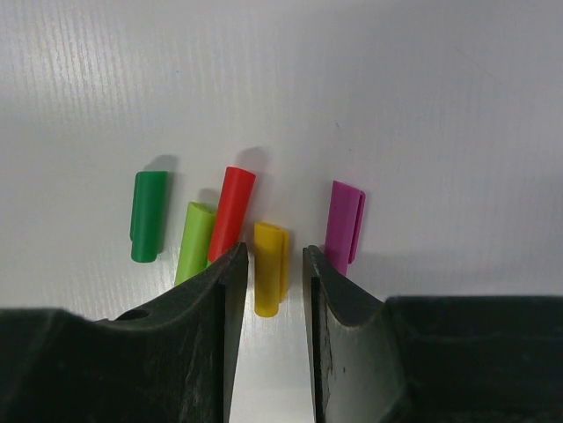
Which of the dark green cap at (148, 216) or the yellow cap at (270, 265) could be slid right, as the camera sees it, without getting any closer to the other?
=> the yellow cap
If the yellow cap at (270, 265) and the dark green cap at (148, 216) swapped places, would the yellow cap at (270, 265) end up farther right in the picture?
=> no
